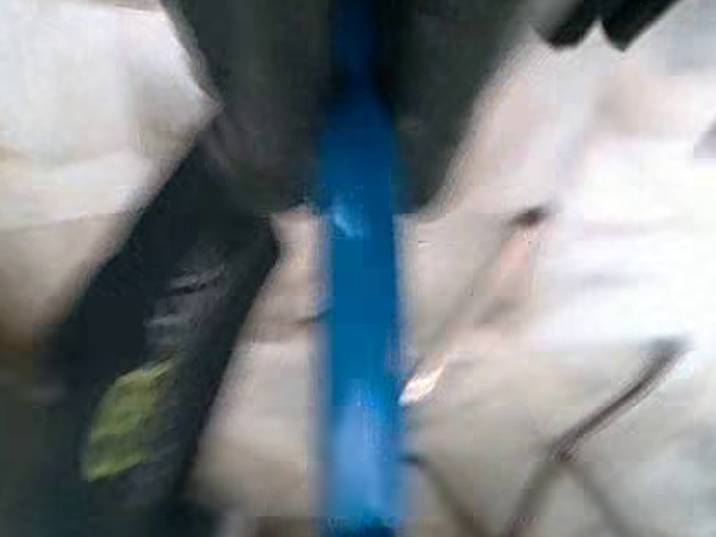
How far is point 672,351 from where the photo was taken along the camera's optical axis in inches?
45.85

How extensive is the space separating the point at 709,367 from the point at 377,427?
1.244 metres

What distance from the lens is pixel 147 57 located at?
3.401ft

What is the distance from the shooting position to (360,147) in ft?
0.234

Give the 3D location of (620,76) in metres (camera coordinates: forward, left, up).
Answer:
(0.912, -0.346, 0.255)

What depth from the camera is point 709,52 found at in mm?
875

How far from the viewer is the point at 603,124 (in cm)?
95.3

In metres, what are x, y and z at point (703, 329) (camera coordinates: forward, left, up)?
(1.123, -0.544, -0.095)

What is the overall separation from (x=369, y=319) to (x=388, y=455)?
15mm

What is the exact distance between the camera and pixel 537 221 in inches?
41.93

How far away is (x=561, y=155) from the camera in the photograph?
992 mm

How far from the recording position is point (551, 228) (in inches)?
41.96

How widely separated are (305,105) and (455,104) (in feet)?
0.051

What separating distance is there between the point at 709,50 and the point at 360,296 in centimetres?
96.1

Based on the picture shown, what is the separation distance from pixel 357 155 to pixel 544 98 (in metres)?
0.939

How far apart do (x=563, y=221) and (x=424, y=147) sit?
40.44 inches

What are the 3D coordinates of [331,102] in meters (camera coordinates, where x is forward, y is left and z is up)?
(0.071, 0.003, 0.017)

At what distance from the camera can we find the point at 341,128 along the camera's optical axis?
7.1cm
